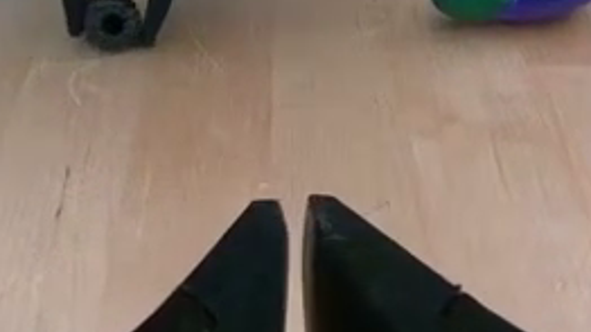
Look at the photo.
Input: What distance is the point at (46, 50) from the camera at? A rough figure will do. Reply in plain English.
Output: It's roughly 274 millimetres from the lens.
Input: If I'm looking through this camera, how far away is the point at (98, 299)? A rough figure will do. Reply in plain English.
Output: Somewhere near 202 millimetres.
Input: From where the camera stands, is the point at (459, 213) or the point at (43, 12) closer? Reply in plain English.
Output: Looks like the point at (459, 213).
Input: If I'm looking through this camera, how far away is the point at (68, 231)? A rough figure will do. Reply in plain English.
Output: Close to 217 millimetres.
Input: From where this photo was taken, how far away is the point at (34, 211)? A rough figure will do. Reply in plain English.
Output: Its depth is about 221 millimetres.
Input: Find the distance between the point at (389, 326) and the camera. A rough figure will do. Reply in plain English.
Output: I'd estimate 70 millimetres.
